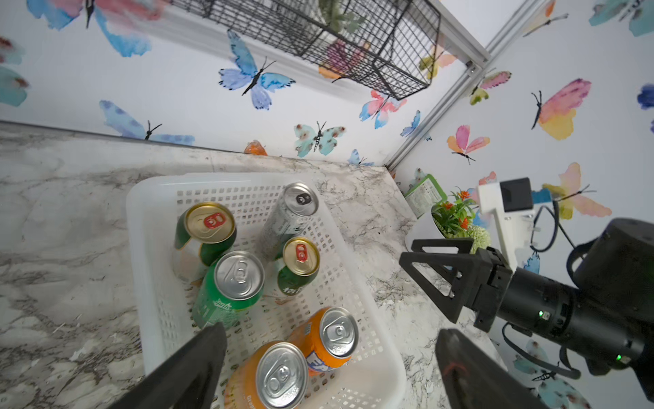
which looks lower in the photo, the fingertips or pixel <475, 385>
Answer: Pixel <475, 385>
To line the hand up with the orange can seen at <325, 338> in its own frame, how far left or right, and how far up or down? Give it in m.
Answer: 0.01 meters to the left / 0.16 meters down
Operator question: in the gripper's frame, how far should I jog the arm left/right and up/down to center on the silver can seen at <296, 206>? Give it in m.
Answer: 0.05 meters to the left / 0.05 meters down
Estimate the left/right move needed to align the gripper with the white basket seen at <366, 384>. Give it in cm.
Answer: 5 centimeters to the right
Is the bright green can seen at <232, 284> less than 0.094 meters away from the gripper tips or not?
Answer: No
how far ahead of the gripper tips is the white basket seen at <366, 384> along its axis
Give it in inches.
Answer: Around 5 inches
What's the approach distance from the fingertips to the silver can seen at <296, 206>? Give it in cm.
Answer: Around 22 centimeters
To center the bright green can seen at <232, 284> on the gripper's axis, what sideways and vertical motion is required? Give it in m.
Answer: 0.10 meters to the left / 0.09 meters down
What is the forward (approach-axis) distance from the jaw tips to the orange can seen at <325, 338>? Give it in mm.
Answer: Around 110 millimeters
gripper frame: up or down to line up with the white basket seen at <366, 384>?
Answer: Down
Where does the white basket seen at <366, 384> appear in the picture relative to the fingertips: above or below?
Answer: Below
